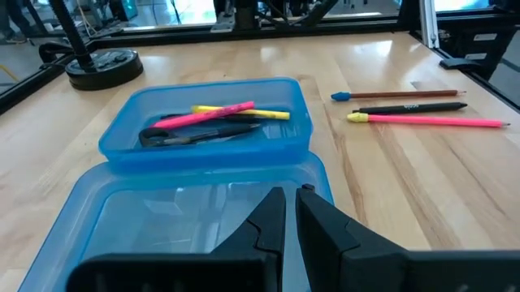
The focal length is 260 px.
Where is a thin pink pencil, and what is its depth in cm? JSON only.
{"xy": [361, 118], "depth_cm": 32.2}
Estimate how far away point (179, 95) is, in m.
0.35
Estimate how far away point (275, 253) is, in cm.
5.9
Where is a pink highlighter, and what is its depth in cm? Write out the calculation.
Position in the image: (172, 122)
Edges: (154, 127), (254, 105)
Size in pixels = √((254 − 154)² + (127 − 105)²) = 102 px
True size ≈ 12.7 cm
Depth = focal length × true size ÷ size in pixels = 260 × 12.7 ÷ 102 = 32.4 cm
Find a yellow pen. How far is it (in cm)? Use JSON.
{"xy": [197, 109], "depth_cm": 34.7}
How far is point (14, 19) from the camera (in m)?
3.29
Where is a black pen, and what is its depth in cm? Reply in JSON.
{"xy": [409, 109], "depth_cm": 33.1}
